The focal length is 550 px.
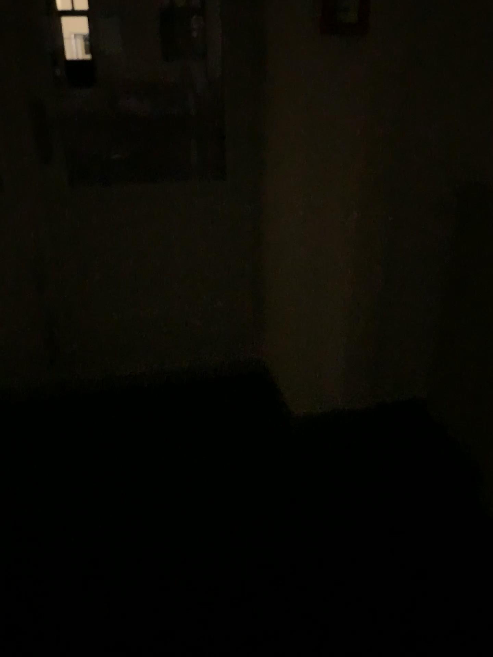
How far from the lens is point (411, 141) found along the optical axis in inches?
73.5

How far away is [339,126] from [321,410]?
112cm

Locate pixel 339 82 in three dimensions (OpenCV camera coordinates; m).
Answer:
(0.29, -0.75, 1.73)

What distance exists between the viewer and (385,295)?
2121 mm

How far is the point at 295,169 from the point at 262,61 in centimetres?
49

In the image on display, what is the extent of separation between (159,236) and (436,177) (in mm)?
1100

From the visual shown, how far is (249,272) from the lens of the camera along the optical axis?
248 centimetres

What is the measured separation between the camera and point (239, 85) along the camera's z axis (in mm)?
2152

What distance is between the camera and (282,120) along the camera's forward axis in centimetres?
188

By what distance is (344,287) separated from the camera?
79.9 inches

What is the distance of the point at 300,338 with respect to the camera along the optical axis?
85.4 inches

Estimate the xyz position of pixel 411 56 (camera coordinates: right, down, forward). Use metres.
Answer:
(0.52, -0.83, 1.74)

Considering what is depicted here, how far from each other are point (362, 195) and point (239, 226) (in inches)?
26.3

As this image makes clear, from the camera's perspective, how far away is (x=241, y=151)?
227cm

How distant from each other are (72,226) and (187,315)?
630mm

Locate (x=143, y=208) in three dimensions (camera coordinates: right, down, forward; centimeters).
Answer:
(-41, -46, 224)

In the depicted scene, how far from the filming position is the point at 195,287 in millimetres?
2443
